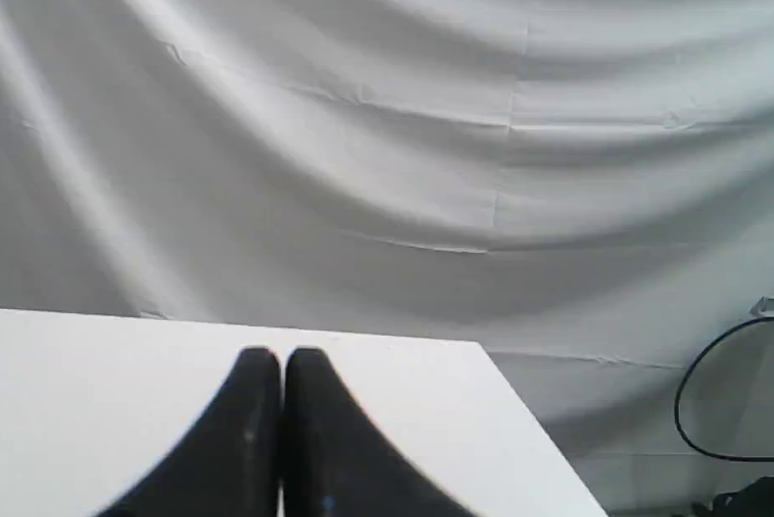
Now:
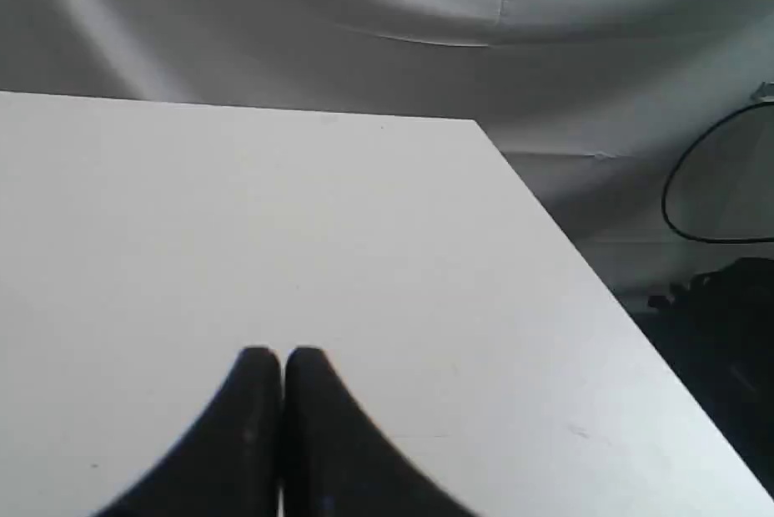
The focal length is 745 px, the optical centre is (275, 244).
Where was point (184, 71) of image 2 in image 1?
[198, 279]
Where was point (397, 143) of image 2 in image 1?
[403, 364]
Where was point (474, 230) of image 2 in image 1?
[482, 463]
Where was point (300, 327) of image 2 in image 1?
out of view
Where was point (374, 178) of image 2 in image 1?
[380, 403]
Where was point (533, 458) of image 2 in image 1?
out of view
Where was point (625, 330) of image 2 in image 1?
out of view
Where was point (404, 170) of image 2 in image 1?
[410, 395]
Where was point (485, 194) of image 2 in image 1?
[492, 422]
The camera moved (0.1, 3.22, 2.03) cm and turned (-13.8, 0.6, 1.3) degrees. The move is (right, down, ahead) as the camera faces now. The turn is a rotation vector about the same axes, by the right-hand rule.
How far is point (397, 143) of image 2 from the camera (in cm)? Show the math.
Same point in image 1: (403, 364)
Lens distortion: small
Corrected for the turn = (403, 364) rotated by (13.8, -0.6, -1.3) degrees = (394, 181)
Parallax in y = 181 − 143 = 38 px
Pixels from centre = 181 − 244 = -63 px
Depth = (focal length × move down − pixels from centre × move ahead) ÷ parallax = (745 × 3.22 − (-63) × 2.03) ÷ 38 = (2398.9 − (-127.89)) ÷ 38 = 2526.79 ÷ 38 = 66.5 cm
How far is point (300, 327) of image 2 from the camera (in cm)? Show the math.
Same point in image 1: out of view, so can't triangulate
Depth ≈ 42.9 cm
